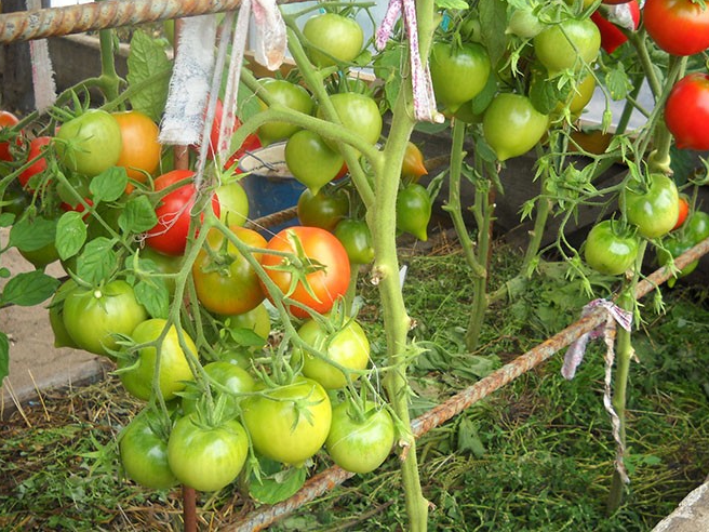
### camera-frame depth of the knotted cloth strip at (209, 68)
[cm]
Depth: 106.9 centimetres.

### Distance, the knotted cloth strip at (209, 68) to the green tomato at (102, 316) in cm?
19.9 centimetres or so.

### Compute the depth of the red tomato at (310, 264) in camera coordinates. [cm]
Maybe 109.3 centimetres.

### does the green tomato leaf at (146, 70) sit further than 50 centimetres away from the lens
Yes

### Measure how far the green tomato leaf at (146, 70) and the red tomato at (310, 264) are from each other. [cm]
Around 20.5 centimetres, point to point.

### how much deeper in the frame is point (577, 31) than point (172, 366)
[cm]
Point (577, 31) is farther by 19.1 centimetres.

